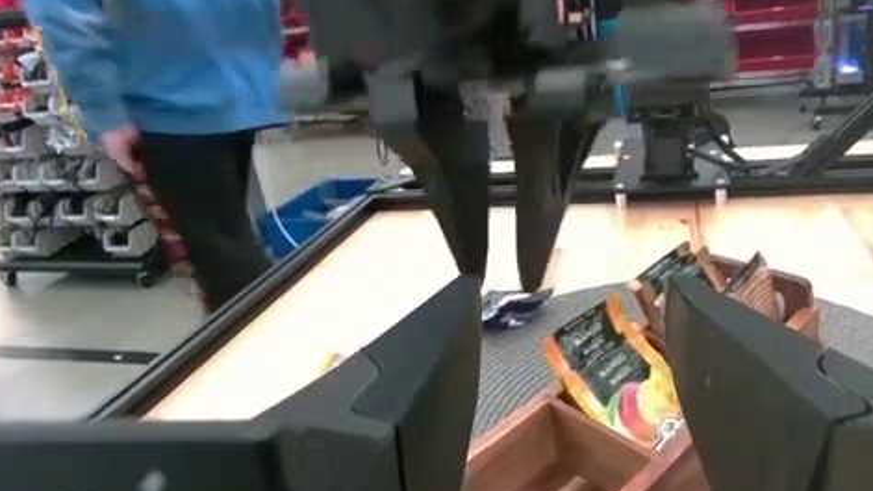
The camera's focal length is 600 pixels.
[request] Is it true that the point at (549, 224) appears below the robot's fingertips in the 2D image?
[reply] no
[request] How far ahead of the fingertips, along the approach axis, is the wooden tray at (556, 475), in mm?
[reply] 146
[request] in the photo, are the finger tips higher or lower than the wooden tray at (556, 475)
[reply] higher
